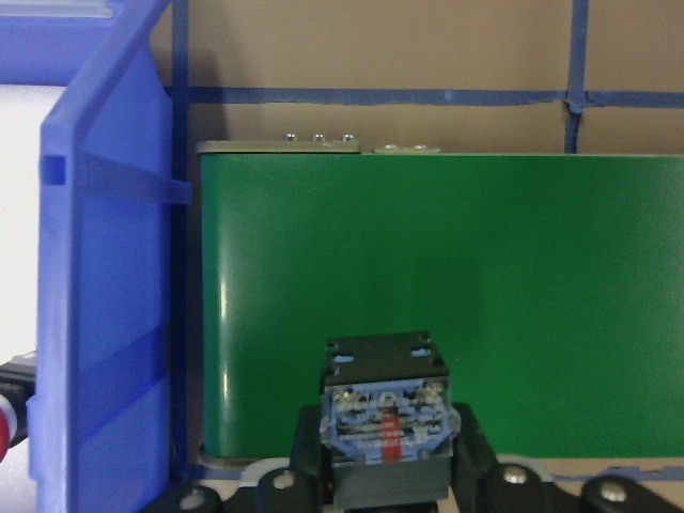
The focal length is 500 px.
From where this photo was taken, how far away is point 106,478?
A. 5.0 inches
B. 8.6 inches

B.

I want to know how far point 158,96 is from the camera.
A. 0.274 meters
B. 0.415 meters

A.

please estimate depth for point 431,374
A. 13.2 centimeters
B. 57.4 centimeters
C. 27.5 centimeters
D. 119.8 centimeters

A.

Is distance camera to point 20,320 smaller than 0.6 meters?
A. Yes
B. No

A.

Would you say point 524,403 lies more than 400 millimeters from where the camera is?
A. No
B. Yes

A.

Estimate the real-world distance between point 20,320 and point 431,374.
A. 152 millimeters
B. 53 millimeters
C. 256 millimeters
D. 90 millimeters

C.

